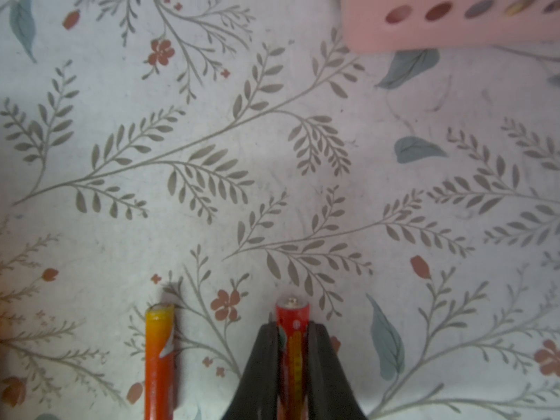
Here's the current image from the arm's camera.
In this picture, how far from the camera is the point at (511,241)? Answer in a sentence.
Relative to the camera, the point at (511,241) sits at a depth of 9.8 centimeters.
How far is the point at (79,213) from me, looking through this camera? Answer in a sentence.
Measured from the camera, the point at (79,213) is 11.3 centimeters away.
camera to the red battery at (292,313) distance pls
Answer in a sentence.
The camera sees the red battery at (292,313) at a depth of 8.9 centimeters.
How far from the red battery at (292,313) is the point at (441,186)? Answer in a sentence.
In the real scene, the point at (441,186) and the red battery at (292,313) are separated by 8.3 centimeters, point to point.
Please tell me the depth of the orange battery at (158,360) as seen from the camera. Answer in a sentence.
The photo places the orange battery at (158,360) at a depth of 9.6 centimeters.
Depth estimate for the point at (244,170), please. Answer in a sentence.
The estimated depth of the point at (244,170) from the camera is 10.8 centimeters.
